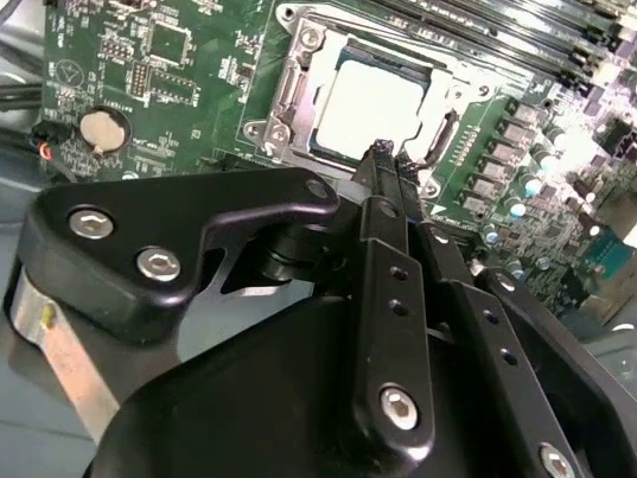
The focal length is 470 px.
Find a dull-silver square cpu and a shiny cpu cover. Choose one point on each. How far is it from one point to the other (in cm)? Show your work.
Dull-silver square cpu: at (364, 104), depth ≈ 21.0 cm
Shiny cpu cover: at (288, 87), depth ≈ 20.8 cm
Offset in the image plane ≈ 3.4 cm
Depth offset = 21.0 - 20.8 = 0.2 cm
Distance = √(offset in the image plane² + depth offset²) = √(3.4² + 0.2²) = 3.4 cm
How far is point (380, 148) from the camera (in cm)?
16.5
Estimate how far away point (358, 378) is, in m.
0.064
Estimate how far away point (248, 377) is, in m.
0.065
